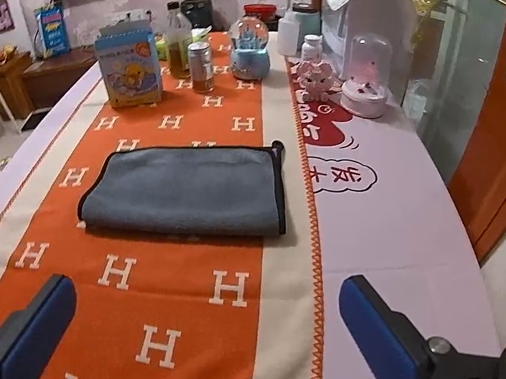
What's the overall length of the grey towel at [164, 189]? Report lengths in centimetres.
30.1 cm
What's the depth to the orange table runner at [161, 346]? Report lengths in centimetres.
32.1 cm
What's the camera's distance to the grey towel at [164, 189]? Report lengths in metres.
0.486 m
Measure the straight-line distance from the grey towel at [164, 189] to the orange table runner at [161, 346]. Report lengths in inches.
9.5 in
